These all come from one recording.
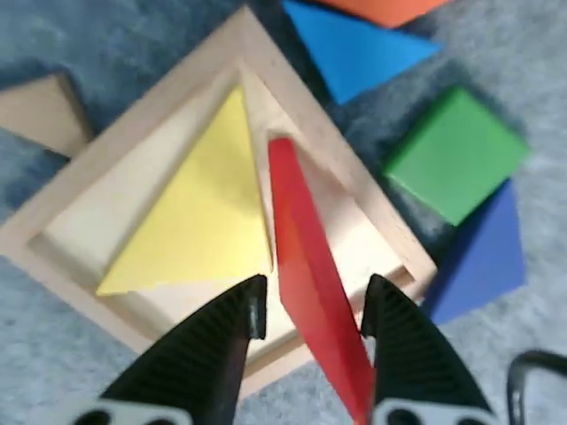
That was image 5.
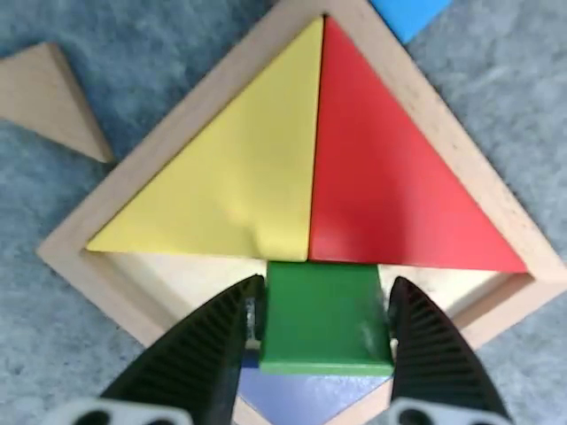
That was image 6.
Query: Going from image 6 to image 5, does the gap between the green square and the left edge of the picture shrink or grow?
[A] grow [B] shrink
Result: [A] grow
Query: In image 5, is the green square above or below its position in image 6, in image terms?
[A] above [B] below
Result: [A] above
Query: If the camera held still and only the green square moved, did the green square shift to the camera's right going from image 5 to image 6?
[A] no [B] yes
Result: [A] no
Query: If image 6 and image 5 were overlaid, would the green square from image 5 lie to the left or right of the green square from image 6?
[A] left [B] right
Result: [B] right
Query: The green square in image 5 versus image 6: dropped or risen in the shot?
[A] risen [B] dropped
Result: [A] risen
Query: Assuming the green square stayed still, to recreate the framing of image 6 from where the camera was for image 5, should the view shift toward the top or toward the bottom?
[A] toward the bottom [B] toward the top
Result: [B] toward the top
